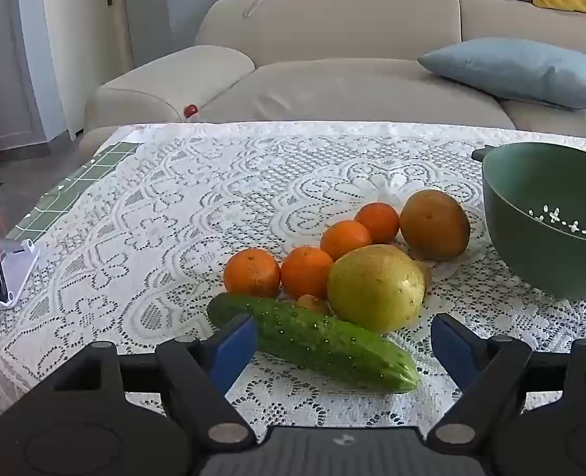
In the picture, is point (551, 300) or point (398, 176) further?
point (398, 176)

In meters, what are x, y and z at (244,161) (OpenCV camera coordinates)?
(-0.073, -0.111, 0.560)

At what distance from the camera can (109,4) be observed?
91.80 inches

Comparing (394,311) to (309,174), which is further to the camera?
(309,174)

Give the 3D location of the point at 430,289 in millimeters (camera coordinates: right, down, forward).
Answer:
(116, 44, 311)

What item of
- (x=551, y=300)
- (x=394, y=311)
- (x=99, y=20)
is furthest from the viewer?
(x=99, y=20)

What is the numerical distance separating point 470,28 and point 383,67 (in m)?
0.48

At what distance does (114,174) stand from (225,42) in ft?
3.17

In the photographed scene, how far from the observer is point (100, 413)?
0.07 meters

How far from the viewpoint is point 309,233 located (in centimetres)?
39.7

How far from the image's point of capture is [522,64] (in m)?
0.70

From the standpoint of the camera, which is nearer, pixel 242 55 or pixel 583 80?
pixel 583 80

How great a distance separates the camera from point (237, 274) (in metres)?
0.30

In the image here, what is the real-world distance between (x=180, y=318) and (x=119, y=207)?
0.797 ft

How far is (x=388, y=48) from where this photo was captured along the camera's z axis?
1195mm

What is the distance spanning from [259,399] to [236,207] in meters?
0.26

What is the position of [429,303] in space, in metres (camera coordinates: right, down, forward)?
(0.110, 0.054, 0.298)

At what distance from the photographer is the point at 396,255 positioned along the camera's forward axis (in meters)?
0.26

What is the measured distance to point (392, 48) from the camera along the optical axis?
1.19 metres

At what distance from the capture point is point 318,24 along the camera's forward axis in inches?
48.27

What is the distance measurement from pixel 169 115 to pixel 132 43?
2352mm

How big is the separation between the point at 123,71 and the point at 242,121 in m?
2.56

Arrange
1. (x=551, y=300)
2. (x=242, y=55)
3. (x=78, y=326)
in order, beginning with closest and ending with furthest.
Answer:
(x=551, y=300), (x=78, y=326), (x=242, y=55)
